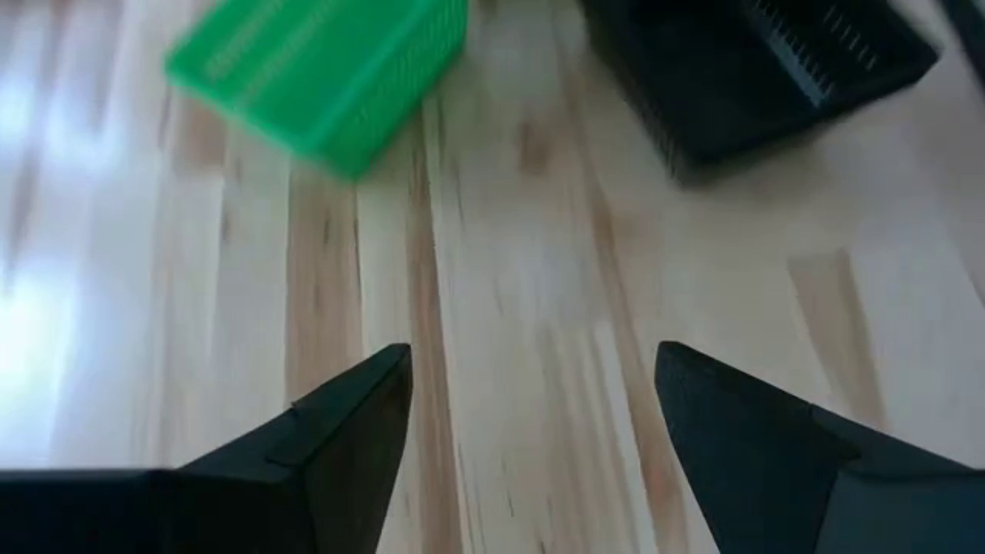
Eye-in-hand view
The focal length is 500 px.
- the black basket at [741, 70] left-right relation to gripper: Right
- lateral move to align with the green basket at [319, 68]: Left by 130 mm
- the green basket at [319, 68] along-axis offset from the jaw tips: 265 mm
